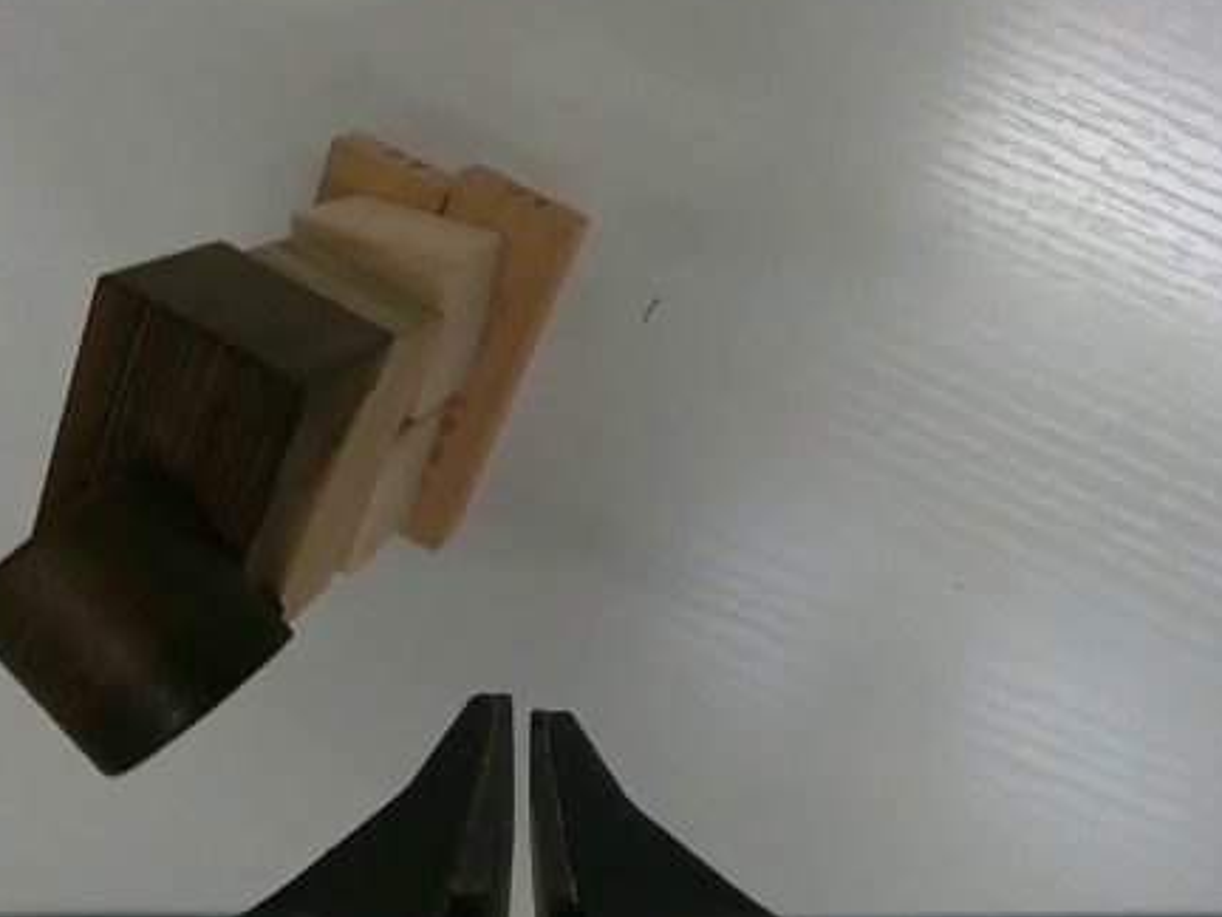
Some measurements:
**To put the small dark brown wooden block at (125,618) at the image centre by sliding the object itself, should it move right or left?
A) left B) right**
B) right

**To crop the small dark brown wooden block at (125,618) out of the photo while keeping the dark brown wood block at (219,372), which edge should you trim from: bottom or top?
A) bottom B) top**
A) bottom

